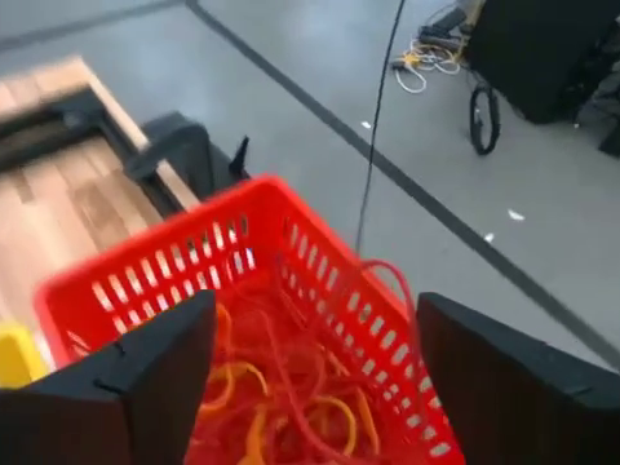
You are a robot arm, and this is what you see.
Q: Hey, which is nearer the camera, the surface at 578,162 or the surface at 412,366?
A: surface at 412,366
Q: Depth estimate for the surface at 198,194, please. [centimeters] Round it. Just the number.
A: 50
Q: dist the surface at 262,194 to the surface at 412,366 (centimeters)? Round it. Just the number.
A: 10
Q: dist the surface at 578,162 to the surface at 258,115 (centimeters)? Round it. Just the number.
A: 142
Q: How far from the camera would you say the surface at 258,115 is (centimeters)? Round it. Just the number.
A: 189
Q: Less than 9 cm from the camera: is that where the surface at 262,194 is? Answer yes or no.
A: No.
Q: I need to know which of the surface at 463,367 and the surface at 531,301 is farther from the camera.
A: surface at 531,301
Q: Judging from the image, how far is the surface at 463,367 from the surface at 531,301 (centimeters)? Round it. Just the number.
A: 153
